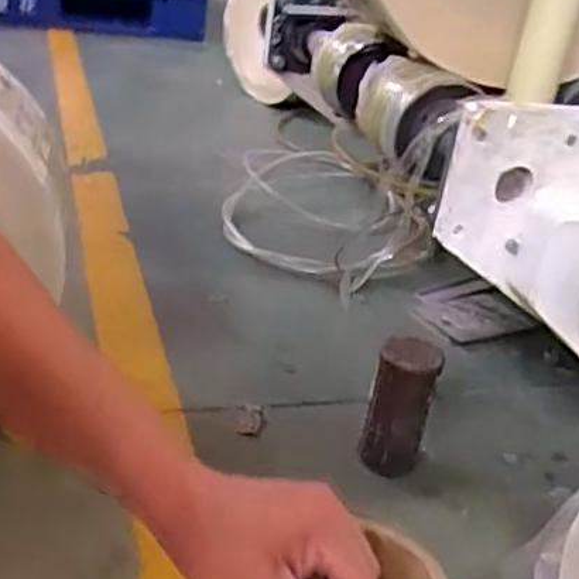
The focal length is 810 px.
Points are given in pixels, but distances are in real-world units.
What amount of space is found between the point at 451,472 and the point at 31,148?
0.585 metres

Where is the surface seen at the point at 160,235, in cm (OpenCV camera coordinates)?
(-21.9, -9.2, 136.2)

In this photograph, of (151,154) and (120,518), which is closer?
(120,518)

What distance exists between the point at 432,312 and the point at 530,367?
0.164 m

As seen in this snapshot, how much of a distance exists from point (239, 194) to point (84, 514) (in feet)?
2.662

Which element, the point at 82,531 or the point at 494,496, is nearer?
the point at 82,531

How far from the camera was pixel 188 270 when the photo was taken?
1.266 meters

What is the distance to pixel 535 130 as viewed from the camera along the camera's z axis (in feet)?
2.153

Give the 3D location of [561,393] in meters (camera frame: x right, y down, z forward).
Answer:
(0.360, 0.138, 1.086)

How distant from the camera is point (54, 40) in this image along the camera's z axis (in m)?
2.141

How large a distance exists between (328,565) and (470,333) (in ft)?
2.675

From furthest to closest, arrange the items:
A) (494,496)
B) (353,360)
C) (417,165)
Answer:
(353,360)
(494,496)
(417,165)

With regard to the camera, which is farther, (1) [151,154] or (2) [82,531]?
(1) [151,154]

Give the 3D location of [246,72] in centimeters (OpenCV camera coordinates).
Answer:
(-10.6, -52.8, 197.9)

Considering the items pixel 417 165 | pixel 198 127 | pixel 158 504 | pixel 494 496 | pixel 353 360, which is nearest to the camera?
pixel 158 504

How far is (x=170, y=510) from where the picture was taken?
411 mm

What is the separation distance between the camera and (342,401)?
40.39 inches

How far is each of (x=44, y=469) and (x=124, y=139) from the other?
108.9 cm

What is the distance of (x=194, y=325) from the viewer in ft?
4.107

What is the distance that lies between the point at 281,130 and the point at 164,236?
0.549 m

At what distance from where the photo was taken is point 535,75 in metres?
0.987

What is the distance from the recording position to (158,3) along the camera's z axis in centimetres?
232.9

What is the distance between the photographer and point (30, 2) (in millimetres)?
2240
